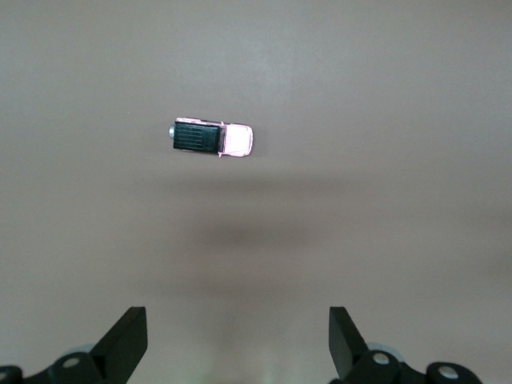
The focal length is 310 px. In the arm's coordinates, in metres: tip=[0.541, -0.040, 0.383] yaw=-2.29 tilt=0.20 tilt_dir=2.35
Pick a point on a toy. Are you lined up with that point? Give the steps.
Toy: at (211, 138)
Going straight down, the gripper lands at: (255, 168)
Offset right in the picture ≈ -0.068 m
Offset up in the picture ≈ 0.056 m
Picture right, in the arm's axes = (cos(yaw), sin(yaw)) = (cos(-2.29), sin(-2.29)) = (-0.659, -0.752)
Picture up, in the arm's axes = (-sin(yaw), cos(yaw)) = (0.752, -0.659)
Move = offset right · picture right + offset up · picture up = -0.068 · (-0.659, -0.752) + 0.056 · (0.752, -0.659) = (0.087, 0.014) m
Target = tip + move = (0.541, -0.040) + (0.087, 0.014) = (0.628, -0.026) m
Distance to move = √(0.087² + 0.014²) = 0.088 m
Lined up (within 0.02 m)? 0.088 ≥ 0.02, so no
